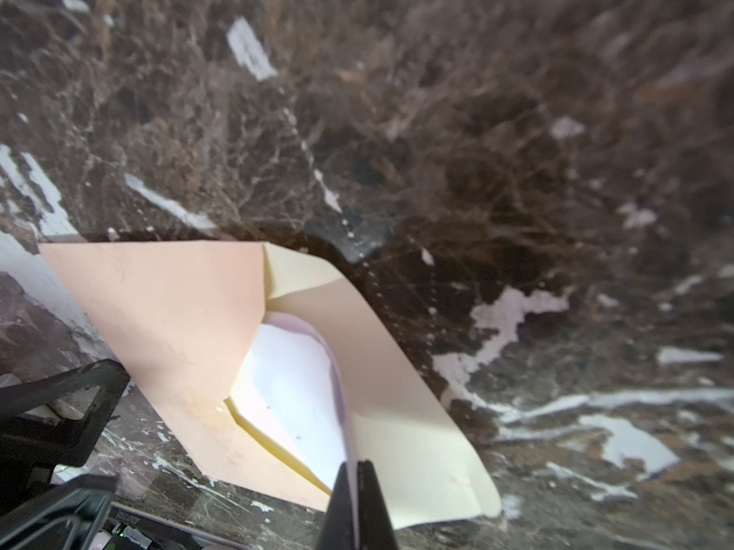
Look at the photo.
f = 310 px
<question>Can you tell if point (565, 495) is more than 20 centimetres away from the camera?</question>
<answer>no</answer>
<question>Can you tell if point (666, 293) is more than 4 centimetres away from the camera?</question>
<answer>yes</answer>
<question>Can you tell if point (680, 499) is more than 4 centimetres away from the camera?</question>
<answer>yes</answer>
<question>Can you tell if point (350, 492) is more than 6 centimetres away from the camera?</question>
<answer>yes</answer>
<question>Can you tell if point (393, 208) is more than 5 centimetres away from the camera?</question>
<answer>yes</answer>
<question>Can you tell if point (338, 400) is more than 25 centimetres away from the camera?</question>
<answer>no</answer>
